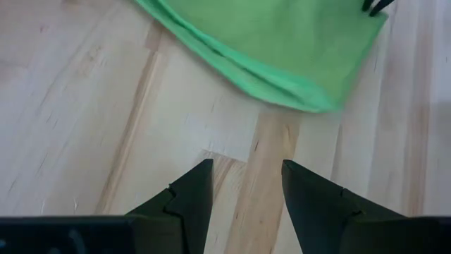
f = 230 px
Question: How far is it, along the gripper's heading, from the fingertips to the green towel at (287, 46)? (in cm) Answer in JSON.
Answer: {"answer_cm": 14.0}

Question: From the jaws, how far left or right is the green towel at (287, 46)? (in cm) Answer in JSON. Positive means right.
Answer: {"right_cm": 4.8}

